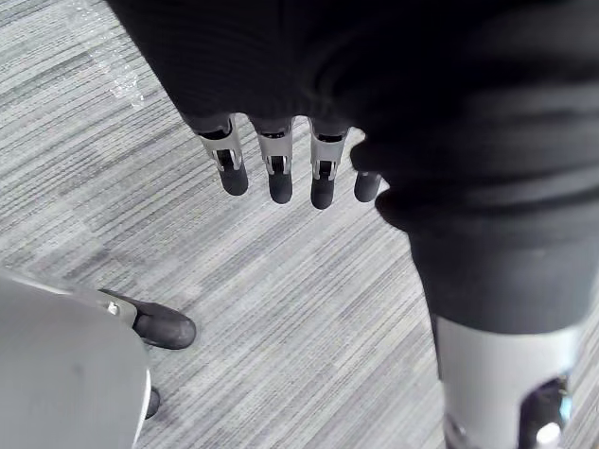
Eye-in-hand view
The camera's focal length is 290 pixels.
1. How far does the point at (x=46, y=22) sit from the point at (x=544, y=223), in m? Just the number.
0.676
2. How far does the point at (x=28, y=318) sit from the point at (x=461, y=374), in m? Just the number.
0.184
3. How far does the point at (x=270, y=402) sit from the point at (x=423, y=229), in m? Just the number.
0.633
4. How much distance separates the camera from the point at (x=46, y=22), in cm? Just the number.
45.9
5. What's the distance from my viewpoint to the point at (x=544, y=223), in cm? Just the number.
4.7
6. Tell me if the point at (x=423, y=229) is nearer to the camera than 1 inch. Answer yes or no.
No
